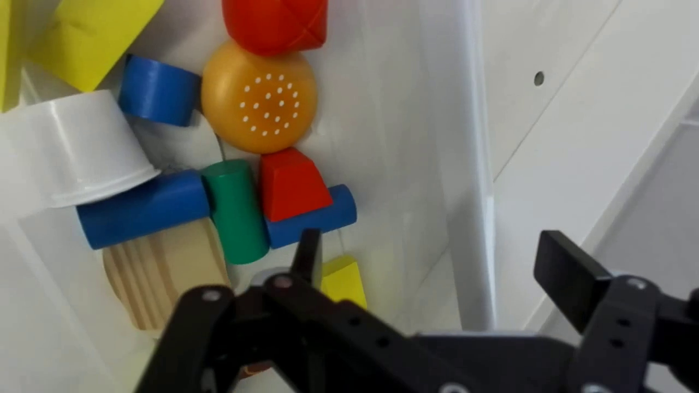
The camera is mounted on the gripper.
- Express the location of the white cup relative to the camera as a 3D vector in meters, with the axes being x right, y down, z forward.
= (-0.121, -0.025, 0.175)
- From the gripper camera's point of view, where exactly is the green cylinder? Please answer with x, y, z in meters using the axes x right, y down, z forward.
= (-0.071, -0.008, 0.231)
